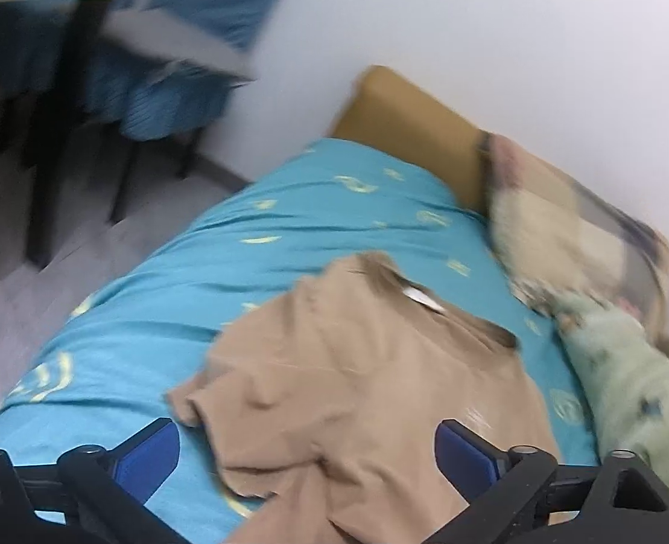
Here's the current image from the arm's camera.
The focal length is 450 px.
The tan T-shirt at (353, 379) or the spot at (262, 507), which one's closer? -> The spot at (262, 507).
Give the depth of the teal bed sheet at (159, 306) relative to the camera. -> Approximately 13.9 in.
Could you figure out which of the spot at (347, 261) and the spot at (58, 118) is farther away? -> The spot at (58, 118).
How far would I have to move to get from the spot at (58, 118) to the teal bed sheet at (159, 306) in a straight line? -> Approximately 19.2 in.
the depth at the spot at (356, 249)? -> Approximately 23.0 in.
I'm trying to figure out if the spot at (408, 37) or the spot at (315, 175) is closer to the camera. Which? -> The spot at (315, 175).
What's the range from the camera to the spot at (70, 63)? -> Approximately 21.7 in.
